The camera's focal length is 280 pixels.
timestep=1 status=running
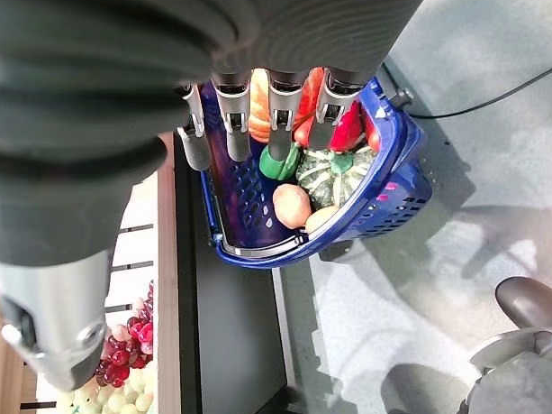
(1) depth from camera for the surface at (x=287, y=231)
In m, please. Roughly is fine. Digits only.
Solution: 0.53
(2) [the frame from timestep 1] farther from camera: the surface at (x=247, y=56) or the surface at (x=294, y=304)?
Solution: surface at (x=294, y=304)
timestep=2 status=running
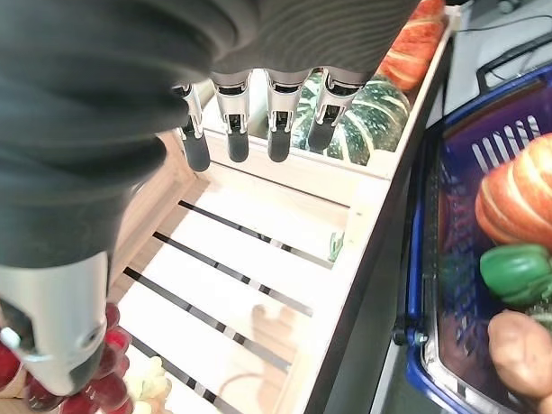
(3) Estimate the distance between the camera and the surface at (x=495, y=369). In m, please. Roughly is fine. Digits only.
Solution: 0.35
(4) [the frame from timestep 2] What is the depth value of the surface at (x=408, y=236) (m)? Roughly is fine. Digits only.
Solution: 0.38
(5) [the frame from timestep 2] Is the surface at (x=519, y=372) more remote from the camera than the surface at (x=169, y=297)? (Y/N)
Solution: N
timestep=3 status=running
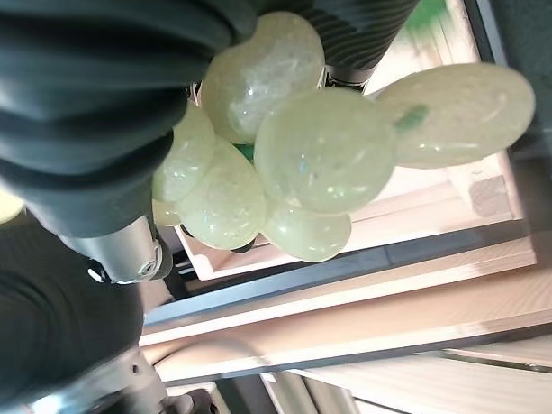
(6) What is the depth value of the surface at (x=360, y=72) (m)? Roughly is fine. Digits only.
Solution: 0.10
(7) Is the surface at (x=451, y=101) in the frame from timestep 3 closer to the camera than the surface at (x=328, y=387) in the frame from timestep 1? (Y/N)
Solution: Y
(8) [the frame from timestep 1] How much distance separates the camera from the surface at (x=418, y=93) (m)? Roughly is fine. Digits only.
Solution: 0.65
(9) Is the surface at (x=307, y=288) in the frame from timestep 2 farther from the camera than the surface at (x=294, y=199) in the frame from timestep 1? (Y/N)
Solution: N
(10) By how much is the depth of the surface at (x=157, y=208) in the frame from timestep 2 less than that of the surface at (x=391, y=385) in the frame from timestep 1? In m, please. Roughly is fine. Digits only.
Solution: 0.10
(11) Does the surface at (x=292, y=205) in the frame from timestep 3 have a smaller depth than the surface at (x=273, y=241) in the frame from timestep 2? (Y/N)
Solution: Y
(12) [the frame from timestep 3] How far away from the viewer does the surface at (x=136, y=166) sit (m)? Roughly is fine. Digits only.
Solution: 0.06
